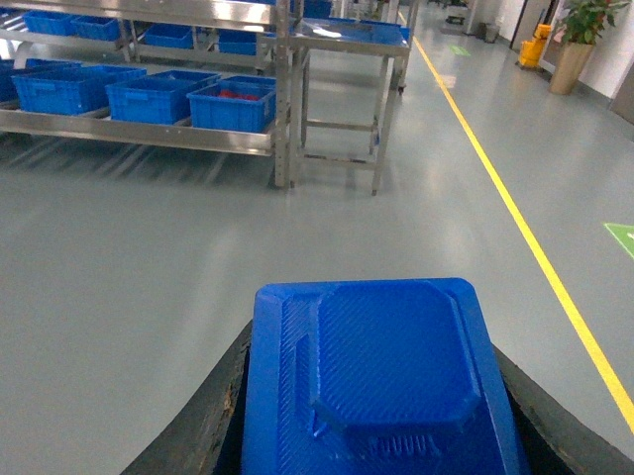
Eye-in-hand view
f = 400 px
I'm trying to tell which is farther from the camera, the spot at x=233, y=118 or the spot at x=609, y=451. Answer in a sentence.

Out of the spot at x=233, y=118 and the spot at x=609, y=451, the one further from the camera is the spot at x=233, y=118.

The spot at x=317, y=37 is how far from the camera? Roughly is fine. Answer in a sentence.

The spot at x=317, y=37 is at a depth of 1.8 m.

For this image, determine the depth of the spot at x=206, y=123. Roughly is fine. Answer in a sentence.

The spot at x=206, y=123 has a depth from the camera of 1.9 m.

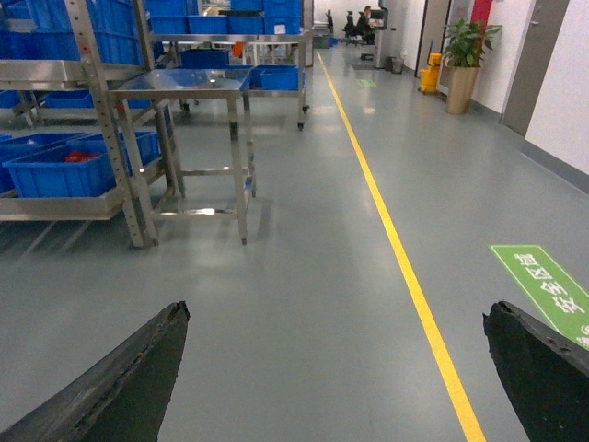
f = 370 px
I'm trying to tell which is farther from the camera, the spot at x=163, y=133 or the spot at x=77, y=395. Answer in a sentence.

Out of the spot at x=163, y=133 and the spot at x=77, y=395, the one further from the camera is the spot at x=163, y=133.

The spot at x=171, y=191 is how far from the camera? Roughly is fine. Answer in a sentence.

The spot at x=171, y=191 is at a depth of 2.4 m.

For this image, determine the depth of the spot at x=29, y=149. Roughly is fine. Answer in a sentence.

The spot at x=29, y=149 has a depth from the camera of 2.0 m.

